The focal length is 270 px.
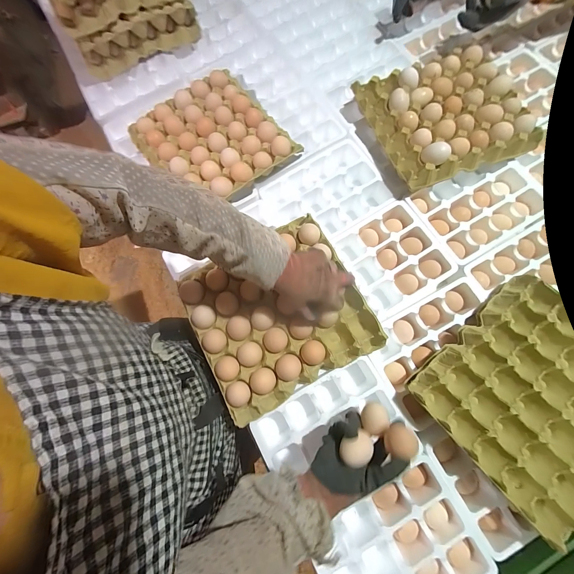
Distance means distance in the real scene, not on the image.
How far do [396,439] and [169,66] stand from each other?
938 mm

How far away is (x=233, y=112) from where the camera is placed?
22.84 inches

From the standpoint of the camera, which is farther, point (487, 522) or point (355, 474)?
point (487, 522)

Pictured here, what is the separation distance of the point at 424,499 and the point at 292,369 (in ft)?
0.982

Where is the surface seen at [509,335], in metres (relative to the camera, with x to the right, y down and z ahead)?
(0.370, 0.081, 0.440)

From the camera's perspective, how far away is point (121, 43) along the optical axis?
0.618 meters

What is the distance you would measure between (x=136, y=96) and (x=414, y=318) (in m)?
0.830

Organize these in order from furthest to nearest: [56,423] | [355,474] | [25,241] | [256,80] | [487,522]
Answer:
[256,80] → [487,522] → [355,474] → [25,241] → [56,423]

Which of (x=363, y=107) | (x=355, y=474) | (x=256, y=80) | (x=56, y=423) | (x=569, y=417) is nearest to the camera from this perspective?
(x=56, y=423)

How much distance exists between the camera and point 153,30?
0.623 metres

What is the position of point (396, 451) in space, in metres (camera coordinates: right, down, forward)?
(0.138, 0.208, 0.335)

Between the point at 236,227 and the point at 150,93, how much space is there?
1.920 feet

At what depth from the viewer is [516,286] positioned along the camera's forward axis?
467mm

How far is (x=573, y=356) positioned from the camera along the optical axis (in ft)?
1.430

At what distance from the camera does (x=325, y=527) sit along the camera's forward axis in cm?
31.3

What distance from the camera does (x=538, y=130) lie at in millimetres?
544

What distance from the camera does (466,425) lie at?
1.383 ft

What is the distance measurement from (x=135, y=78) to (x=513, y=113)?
87.3 centimetres

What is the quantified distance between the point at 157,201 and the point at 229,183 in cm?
26.9

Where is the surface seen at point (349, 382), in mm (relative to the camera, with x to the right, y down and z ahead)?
(122, 185, 515)

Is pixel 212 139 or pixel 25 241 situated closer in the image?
pixel 25 241

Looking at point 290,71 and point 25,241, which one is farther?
point 290,71

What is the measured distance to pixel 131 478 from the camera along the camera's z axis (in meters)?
0.197
